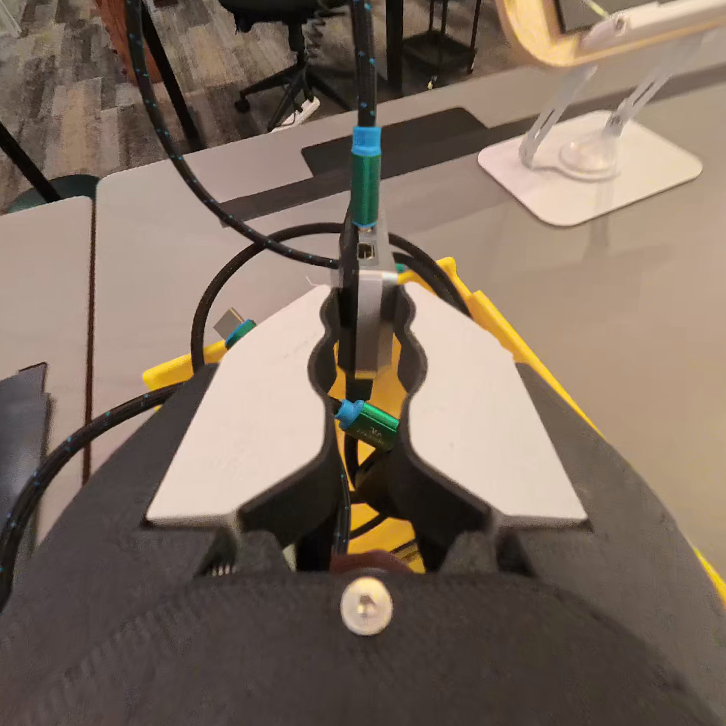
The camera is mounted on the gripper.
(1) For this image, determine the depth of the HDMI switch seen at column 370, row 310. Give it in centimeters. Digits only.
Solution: 12.5
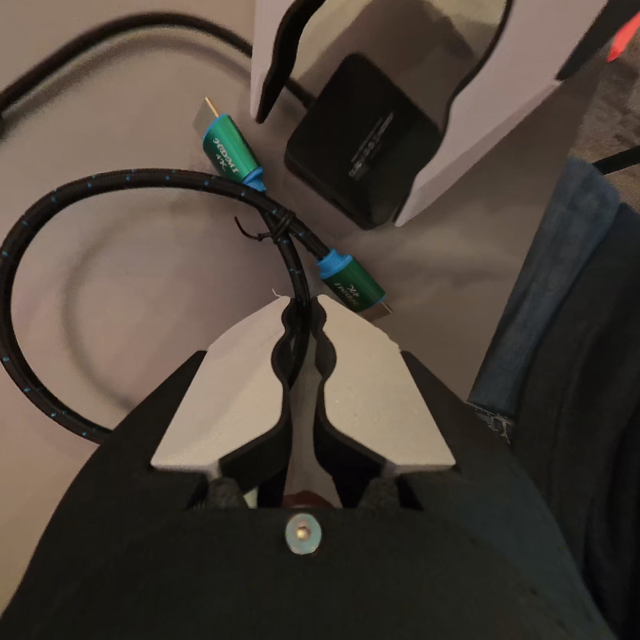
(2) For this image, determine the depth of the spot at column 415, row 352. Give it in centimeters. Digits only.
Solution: 17.9
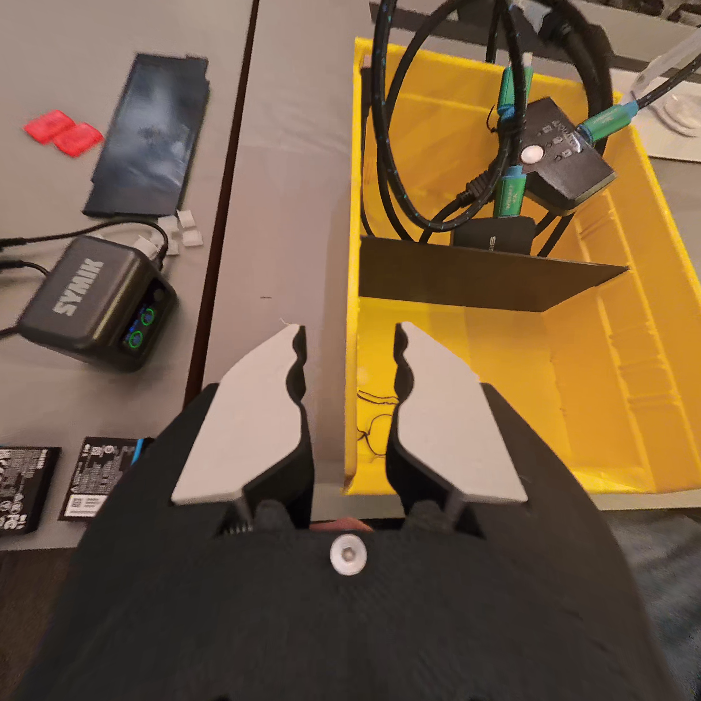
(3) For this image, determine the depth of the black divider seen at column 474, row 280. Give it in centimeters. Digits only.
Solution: 22.8
